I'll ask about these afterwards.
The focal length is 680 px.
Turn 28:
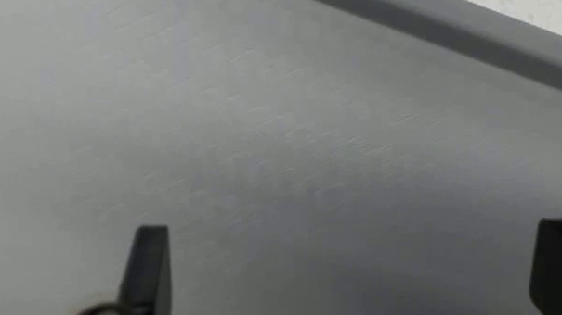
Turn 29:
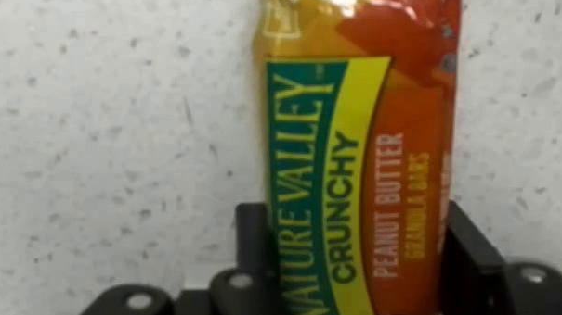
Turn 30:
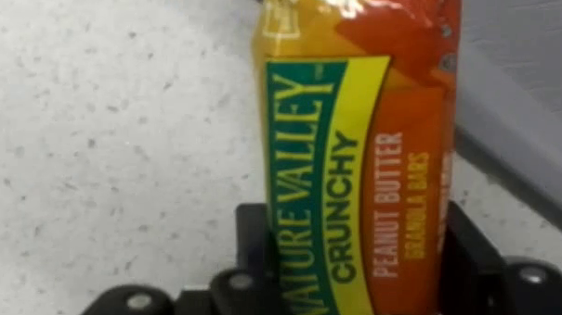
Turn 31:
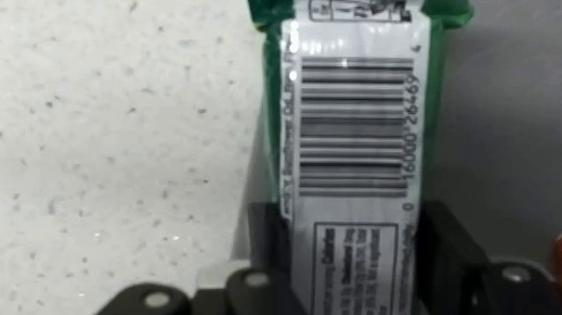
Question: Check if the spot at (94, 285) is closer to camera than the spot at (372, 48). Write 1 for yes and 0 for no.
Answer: 0

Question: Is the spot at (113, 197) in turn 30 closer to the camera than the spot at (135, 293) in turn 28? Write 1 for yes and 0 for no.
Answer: 0

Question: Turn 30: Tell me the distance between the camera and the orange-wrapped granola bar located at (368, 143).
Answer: Approx. 135 millimeters.

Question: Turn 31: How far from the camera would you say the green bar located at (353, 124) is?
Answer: Approx. 155 millimeters.

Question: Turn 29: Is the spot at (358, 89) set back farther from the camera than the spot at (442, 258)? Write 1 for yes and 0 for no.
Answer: 0

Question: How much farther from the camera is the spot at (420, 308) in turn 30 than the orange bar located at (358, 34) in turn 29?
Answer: 22 millimeters.

